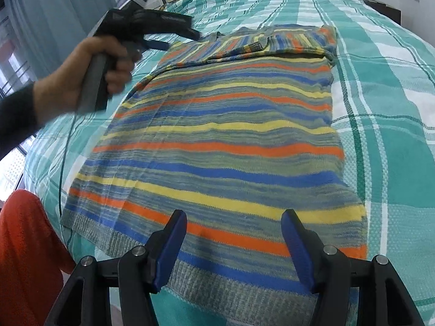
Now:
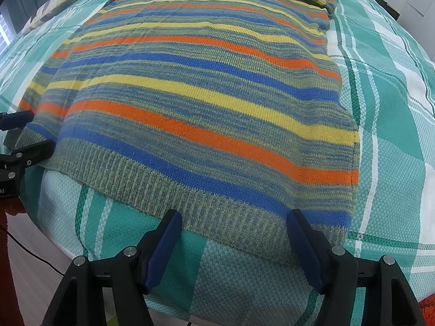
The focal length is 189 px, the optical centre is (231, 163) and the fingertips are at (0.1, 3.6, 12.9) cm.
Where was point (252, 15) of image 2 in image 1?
[252, 101]
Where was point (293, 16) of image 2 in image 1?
[293, 84]
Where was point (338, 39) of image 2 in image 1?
[343, 91]
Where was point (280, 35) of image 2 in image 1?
[277, 120]
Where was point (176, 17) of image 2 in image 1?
[187, 119]
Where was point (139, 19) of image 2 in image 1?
[158, 121]
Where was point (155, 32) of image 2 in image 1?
[172, 137]
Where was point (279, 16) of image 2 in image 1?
[278, 93]
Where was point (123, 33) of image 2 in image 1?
[147, 137]
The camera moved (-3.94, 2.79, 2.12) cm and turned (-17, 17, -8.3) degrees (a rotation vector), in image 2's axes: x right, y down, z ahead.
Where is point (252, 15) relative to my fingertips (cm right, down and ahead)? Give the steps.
In image 1: (252, 101)
Lens distortion: too large to triangulate
Depth ≈ 15.0 cm
Right of the camera ≈ 2.2 cm
Down from the camera ≈ -15.4 cm
From the fingertips = (right, down, depth) - fingertips = (2.2, -15.4, 15.0) - (0.1, 3.6, 12.9) = (2.1, -19.0, 2.1) cm
If I closed now, would that point be between the fingertips? no
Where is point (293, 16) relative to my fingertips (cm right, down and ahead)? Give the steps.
In image 1: (293, 84)
Lens distortion: too large to triangulate
Depth ≈ 16.3 cm
Right of the camera ≈ 7.2 cm
Down from the camera ≈ -17.4 cm
From the fingertips = (right, down, depth) - fingertips = (7.2, -17.4, 16.3) - (0.1, 3.6, 12.9) = (7.1, -21.0, 3.4) cm
If I closed now, would that point be between the fingertips? no
